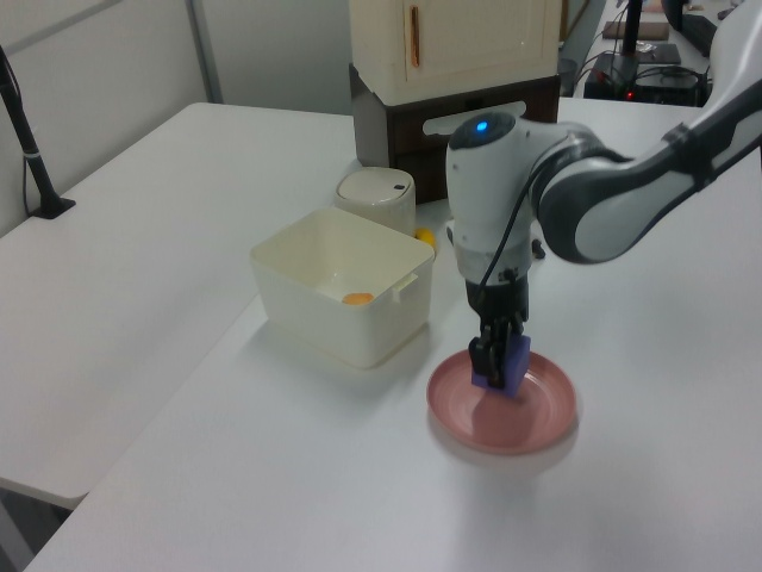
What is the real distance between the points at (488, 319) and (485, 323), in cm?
0.8
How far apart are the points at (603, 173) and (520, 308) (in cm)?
21.9
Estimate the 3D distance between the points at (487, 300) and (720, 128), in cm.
30.5
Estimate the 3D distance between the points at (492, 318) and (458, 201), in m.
0.16
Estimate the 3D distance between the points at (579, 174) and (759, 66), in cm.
18.6
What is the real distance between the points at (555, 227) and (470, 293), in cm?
17.9
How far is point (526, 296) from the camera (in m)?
0.86
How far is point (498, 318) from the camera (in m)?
0.85
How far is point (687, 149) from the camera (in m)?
0.67
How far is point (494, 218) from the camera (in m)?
0.76
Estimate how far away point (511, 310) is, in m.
0.85
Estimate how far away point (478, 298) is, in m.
0.85
